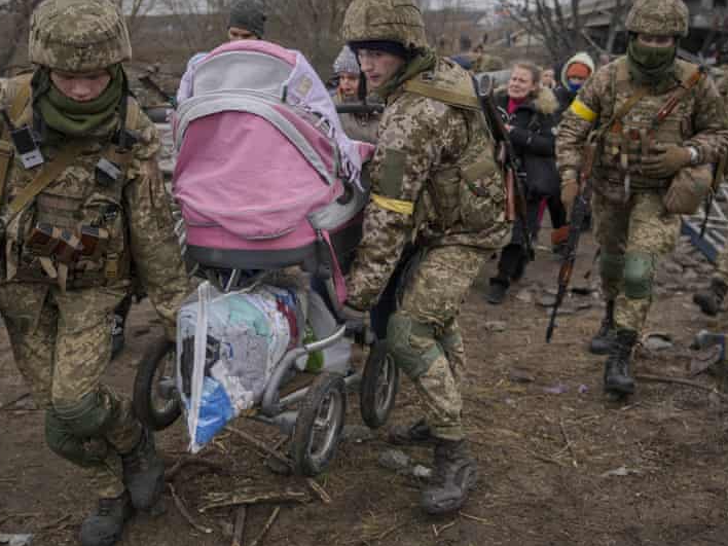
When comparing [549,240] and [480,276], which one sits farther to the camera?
[549,240]

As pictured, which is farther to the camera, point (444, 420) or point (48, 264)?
point (444, 420)

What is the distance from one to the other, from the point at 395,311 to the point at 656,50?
2.24 m

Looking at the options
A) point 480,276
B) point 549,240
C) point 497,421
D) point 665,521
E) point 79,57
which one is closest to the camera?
point 79,57

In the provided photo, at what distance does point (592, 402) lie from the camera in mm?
4957

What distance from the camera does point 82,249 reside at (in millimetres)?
3155

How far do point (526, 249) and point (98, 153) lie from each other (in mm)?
2401

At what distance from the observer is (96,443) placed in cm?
341

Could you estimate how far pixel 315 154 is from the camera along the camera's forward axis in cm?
325

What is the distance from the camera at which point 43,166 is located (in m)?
3.08

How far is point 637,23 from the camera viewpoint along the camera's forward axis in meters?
4.73

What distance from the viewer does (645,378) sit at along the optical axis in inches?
205

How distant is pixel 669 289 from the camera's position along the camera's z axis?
7401 mm

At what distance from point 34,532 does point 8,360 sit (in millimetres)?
2295

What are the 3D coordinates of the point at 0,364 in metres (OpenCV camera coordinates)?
(-2.43, 0.61, 5.58)

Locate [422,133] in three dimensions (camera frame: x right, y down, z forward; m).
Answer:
(0.24, -0.58, 3.39)

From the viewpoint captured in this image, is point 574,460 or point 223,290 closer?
point 223,290

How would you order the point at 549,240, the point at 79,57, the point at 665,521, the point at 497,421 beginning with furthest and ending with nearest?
the point at 549,240
the point at 497,421
the point at 665,521
the point at 79,57

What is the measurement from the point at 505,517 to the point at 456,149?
1671 mm

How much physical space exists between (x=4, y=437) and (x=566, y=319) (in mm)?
4237

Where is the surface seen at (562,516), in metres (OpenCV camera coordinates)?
(0.91, 1.11, 3.70)

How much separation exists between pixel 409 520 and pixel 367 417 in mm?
621

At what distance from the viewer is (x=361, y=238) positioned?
367 cm
